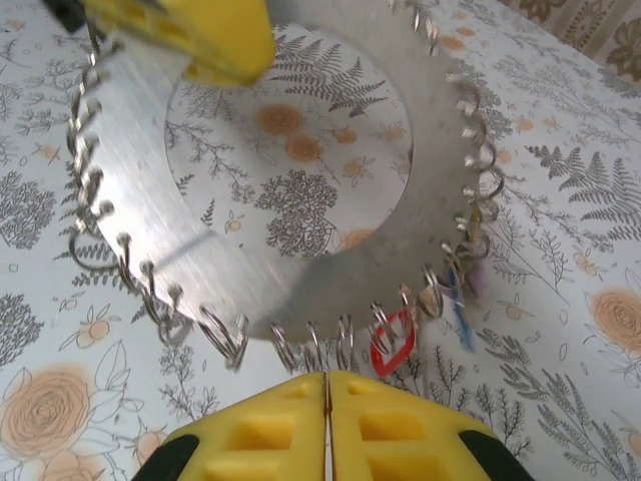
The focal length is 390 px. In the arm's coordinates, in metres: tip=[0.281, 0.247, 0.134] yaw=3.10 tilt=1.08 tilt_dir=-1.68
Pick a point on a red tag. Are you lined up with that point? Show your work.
Red tag: at (384, 368)
Where the gripper would land if lowered straight down: (297, 460)
Error right in the image ≈ 0.046 m
Error up in the image ≈ 0.045 m
Image right, in the arm's axes = (cos(yaw), sin(yaw)) = (cos(3.10), sin(3.10)) = (-0.999, 0.042)
Image up, in the arm's axes = (-sin(yaw), cos(yaw)) = (-0.042, -0.999)
Move = error right × image right + error up × image up = 0.046 × (-0.999, 0.042) + 0.045 × (-0.042, -0.999) = (-0.048, -0.043) m
New position = tip + move = (0.281, 0.247) + (-0.048, -0.043) = (0.233, 0.204) m
Length of the move = √((-0.048)² + (-0.043)²) = 0.064 m
Lined up (within 0.02 m)? 0.064 ≥ 0.02, so no
